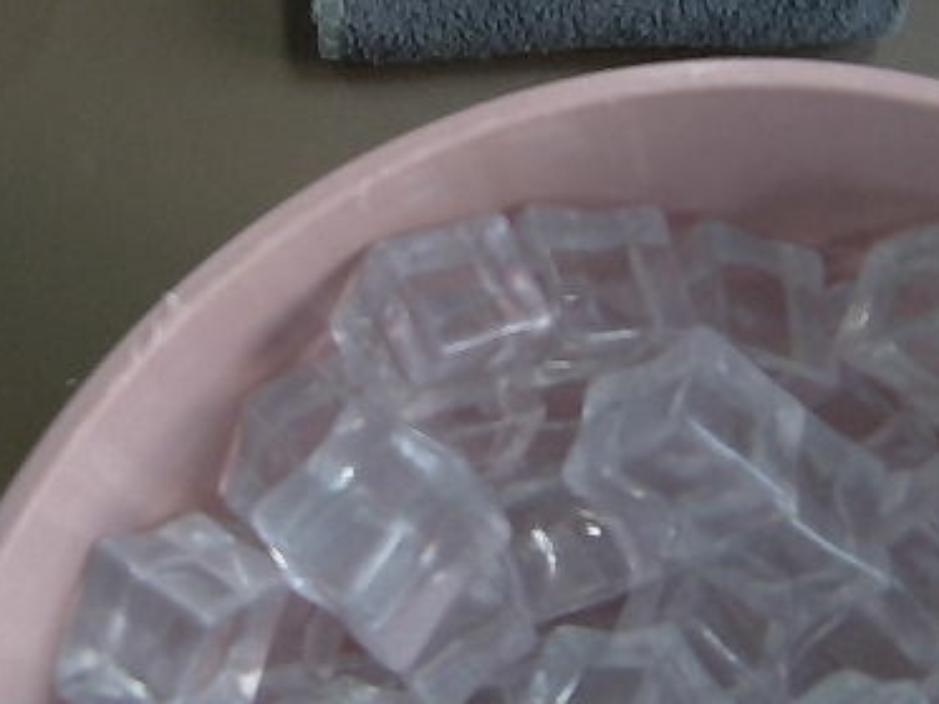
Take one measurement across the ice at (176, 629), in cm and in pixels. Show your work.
Real size ~ 2.8 cm
Edge pixels: (79, 597), (263, 658)
Apparent size = sqrt((263 - 79)**2 + (658 - 597)**2) = 194 px
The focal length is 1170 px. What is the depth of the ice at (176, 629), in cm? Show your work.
Depth = focal length * real size / apparent size = 1170 * 2.8 / 194 = 16.9 cm
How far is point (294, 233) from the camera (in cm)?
13.5
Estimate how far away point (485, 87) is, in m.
0.243
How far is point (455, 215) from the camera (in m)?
0.161
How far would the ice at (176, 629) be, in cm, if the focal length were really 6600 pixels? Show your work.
Depth = focal length * real size / apparent size = 6600 * 2.8 / 194 = 95.3 cm
